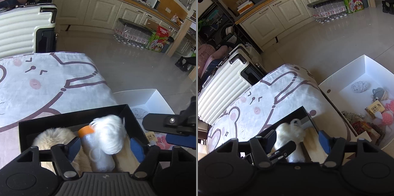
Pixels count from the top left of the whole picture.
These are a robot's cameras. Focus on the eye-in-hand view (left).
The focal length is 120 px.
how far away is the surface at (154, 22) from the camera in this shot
approximately 1246 millimeters
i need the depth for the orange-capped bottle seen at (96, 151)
approximately 181 millimeters
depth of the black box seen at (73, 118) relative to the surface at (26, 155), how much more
approximately 121 millimeters
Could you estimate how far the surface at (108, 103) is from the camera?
approximately 311 millimeters
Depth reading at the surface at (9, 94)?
approximately 248 millimeters
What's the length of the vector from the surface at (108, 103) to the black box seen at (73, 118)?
approximately 135 millimeters
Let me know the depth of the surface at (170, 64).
approximately 1275 millimeters
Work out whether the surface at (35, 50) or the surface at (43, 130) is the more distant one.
the surface at (35, 50)
